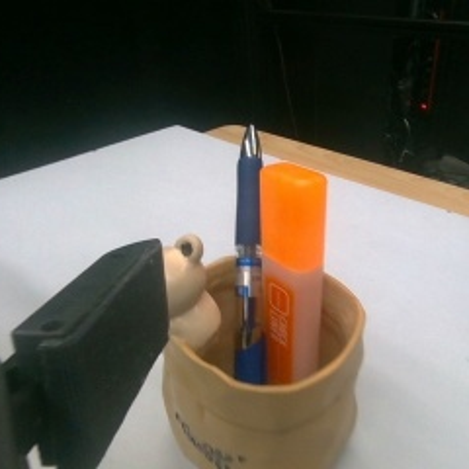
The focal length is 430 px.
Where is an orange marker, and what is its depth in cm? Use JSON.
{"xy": [292, 272], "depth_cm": 16.1}
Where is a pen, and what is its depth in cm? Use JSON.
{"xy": [249, 255], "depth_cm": 18.0}
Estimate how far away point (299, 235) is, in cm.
15.4
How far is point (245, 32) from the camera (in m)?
1.270
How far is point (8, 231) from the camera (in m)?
0.356
